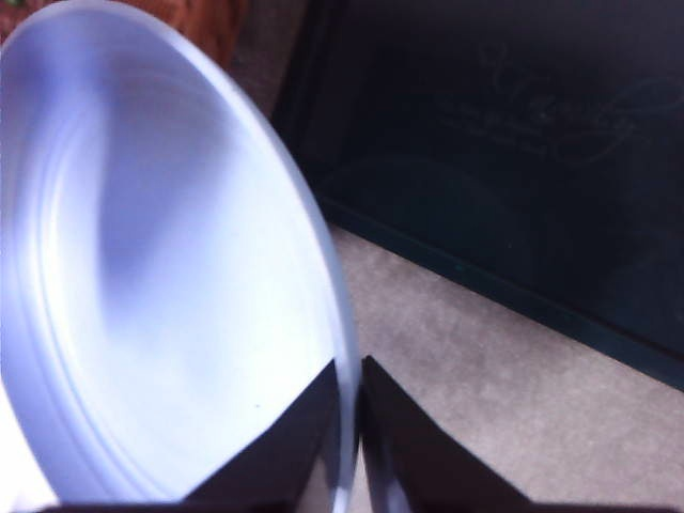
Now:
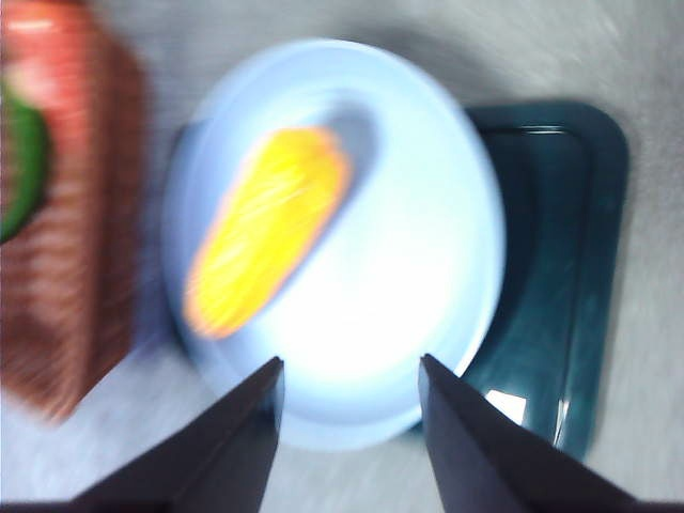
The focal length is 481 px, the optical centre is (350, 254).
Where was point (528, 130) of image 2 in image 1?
out of view
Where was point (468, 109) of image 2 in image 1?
out of view
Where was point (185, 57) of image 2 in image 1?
out of view
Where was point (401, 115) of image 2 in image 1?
out of view
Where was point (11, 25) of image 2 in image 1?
out of view
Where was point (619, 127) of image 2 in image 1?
out of view
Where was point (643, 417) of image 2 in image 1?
out of view
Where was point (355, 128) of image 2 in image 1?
out of view
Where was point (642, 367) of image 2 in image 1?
out of view
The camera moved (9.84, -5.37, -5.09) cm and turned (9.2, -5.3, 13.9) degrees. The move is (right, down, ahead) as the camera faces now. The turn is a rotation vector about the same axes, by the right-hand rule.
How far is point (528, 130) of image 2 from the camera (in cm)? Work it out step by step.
Same point in image 1: out of view, so can't triangulate
Estimated depth ≈ 20.1 cm
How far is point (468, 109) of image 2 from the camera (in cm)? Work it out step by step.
Same point in image 1: out of view, so can't triangulate
Estimated depth ≈ 21.4 cm
